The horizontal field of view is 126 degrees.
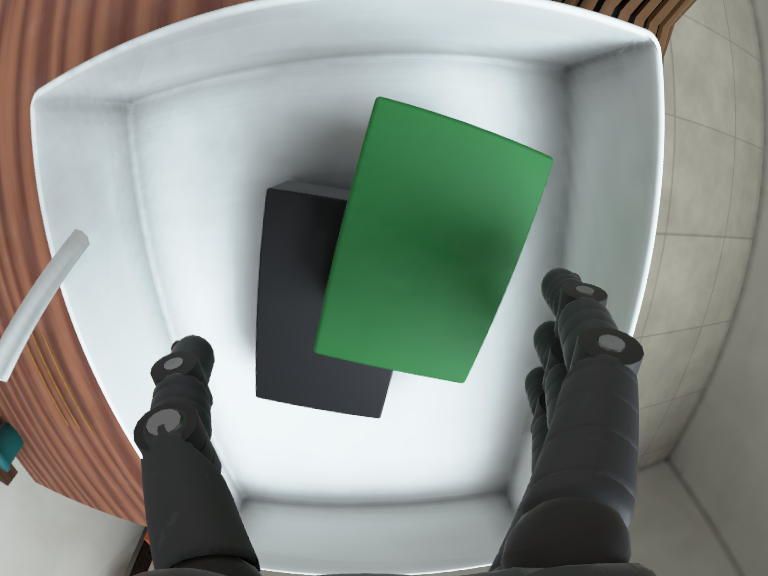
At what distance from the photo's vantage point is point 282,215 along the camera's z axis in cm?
19.9

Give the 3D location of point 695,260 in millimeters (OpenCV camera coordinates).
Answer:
(1318, -116, 1060)

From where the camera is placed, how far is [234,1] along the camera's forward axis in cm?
18.5

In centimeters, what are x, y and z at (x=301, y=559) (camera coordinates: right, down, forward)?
(-9.4, 30.9, 30.6)

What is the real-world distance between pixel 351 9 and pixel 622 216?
0.187 meters

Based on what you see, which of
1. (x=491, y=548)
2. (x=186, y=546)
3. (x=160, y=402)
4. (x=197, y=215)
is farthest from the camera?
(x=491, y=548)

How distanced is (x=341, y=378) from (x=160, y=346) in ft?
0.560

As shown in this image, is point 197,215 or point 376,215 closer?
point 376,215

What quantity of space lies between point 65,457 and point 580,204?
32.93 inches

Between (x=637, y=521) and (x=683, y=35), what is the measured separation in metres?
2.334

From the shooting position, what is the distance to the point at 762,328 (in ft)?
3.176

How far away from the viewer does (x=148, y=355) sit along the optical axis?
9.66 inches

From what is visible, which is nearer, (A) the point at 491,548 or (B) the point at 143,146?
(B) the point at 143,146

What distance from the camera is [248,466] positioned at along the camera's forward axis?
0.357 m

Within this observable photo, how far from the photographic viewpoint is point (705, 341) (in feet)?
4.033

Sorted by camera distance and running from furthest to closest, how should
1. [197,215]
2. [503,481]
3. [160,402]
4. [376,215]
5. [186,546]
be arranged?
1. [503,481]
2. [197,215]
3. [376,215]
4. [160,402]
5. [186,546]

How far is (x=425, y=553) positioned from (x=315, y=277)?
33.3cm

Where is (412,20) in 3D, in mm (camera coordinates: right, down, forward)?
(14, -135, 140)

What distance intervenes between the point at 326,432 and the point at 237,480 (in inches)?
6.45

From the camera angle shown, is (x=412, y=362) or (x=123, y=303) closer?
(x=412, y=362)

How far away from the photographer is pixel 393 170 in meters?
0.133

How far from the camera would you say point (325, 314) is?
15.7cm

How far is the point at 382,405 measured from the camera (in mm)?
255
